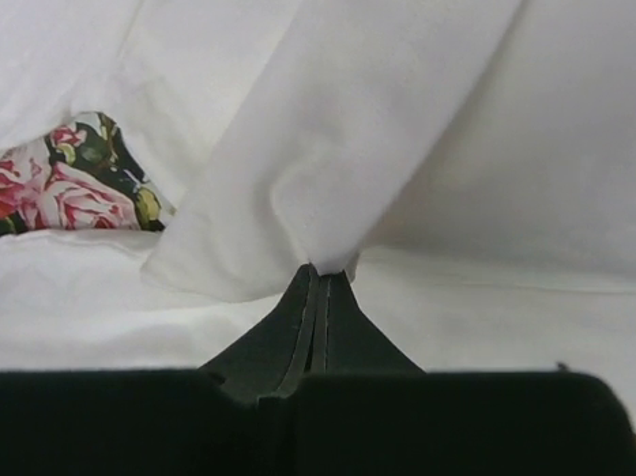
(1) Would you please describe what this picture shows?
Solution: A dark gripper's fingertips meet at a fold of white fabric, with more white fabric around it and a patch of rose-patterned fabric at the left.
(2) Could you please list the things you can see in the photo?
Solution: I can see white fabric, a piece of floral fabric, and a dark gripper.
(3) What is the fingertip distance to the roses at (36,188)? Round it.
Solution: 15 centimetres.
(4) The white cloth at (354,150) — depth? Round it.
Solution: 16 centimetres.
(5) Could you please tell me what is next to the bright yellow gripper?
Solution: The gripper is actually black or very dark rather than bright yellow, and it is next to white fabric.
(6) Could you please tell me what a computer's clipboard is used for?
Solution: A clipboard temporarily holds copied or cut content so that it can be pasted elsewhere.
